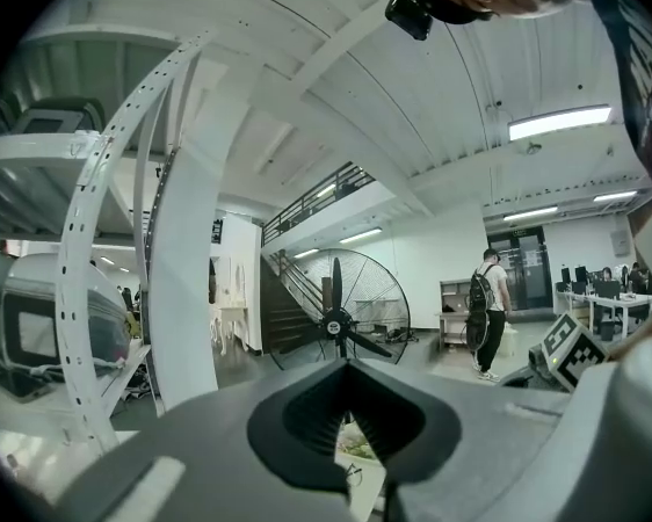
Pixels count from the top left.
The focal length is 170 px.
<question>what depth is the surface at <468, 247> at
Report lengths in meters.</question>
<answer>Around 2.487 meters.</answer>
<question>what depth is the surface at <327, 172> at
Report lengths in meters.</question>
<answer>Around 4.931 meters.</answer>
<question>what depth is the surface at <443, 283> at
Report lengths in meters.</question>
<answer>Around 2.699 meters.</answer>
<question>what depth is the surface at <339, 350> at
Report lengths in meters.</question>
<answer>Around 0.888 meters.</answer>
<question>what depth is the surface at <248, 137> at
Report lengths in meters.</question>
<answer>Around 4.157 meters.</answer>
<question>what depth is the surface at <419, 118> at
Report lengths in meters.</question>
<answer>Around 1.306 meters.</answer>
